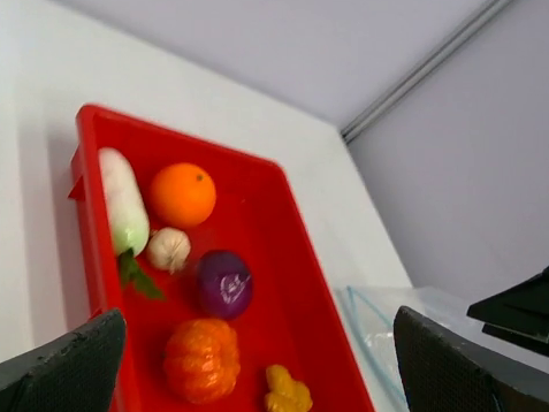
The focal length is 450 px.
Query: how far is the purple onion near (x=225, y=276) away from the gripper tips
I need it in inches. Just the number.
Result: 12.7
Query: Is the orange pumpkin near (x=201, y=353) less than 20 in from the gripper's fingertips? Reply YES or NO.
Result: YES
